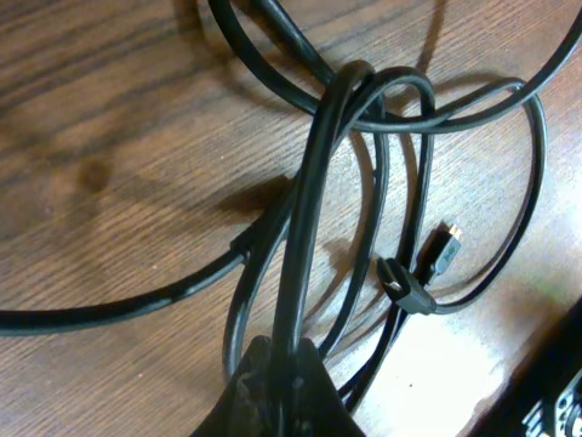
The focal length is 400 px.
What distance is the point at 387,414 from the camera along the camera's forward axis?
236mm

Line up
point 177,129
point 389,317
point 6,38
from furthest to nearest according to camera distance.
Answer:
1. point 389,317
2. point 177,129
3. point 6,38

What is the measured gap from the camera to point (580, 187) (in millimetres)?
294

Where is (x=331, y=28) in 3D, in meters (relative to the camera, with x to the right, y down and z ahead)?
(0.015, -0.069, 0.143)

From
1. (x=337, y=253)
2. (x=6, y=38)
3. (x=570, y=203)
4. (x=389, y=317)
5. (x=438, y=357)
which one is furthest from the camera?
(x=570, y=203)

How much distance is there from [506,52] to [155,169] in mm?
185

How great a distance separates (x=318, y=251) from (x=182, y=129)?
0.077 meters

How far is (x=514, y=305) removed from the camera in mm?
288

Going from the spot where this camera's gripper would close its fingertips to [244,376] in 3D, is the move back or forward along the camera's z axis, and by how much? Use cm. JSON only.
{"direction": "back", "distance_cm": 2.3}

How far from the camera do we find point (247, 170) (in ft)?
0.462

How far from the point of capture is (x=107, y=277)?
124mm

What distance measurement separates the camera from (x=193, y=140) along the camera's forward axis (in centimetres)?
12.7

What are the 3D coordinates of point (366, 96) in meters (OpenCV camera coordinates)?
(0.024, -0.039, 0.127)

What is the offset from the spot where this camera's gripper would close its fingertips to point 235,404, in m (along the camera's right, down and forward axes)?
(-0.008, -0.004, -0.032)

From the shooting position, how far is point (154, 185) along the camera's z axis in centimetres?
12.4

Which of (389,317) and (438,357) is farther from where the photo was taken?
(438,357)

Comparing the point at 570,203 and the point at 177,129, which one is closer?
the point at 177,129

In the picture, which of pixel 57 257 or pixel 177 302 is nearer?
pixel 57 257

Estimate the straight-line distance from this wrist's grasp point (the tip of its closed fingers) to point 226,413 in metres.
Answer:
0.035

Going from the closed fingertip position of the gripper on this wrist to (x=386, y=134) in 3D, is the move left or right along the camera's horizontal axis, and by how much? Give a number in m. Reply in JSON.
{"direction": "right", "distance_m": 0.042}

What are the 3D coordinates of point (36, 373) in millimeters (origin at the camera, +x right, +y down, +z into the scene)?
(-79, 48, 121)

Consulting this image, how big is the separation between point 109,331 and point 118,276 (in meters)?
0.020

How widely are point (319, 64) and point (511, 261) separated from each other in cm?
20.5

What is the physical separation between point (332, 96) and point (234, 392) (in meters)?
0.072

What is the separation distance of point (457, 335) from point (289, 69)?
20.5 cm

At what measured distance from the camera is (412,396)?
0.246 metres

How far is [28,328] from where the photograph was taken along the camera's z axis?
112 millimetres
